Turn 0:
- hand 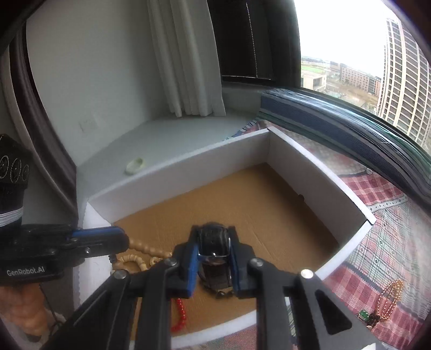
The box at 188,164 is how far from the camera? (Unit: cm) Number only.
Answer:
34.9
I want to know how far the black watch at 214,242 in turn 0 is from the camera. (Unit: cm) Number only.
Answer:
10.2
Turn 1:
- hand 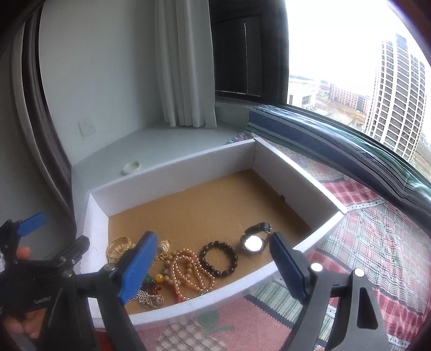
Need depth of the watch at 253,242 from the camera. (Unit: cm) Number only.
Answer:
30.8
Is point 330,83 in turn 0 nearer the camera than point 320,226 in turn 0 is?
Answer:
nope
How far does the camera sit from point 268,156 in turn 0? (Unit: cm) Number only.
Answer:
41.8
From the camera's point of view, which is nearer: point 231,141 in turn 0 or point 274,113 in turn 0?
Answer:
point 231,141 in turn 0
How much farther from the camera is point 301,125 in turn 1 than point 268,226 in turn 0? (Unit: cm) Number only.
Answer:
22.6
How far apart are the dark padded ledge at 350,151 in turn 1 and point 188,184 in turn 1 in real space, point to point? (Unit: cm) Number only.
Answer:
55.4
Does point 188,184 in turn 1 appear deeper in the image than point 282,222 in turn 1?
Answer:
yep
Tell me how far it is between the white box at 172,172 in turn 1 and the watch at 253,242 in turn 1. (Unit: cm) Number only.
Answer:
24.5
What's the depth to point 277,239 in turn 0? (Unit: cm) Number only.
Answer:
28.2
